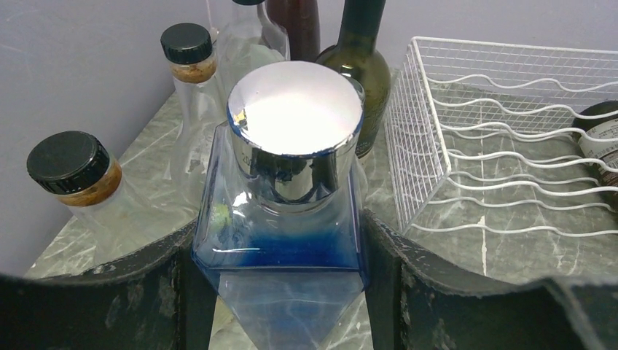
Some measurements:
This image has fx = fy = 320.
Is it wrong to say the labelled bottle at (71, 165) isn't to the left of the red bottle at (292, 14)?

yes

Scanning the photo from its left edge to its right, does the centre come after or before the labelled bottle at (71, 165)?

after

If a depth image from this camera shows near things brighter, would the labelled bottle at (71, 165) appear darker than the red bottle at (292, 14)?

no

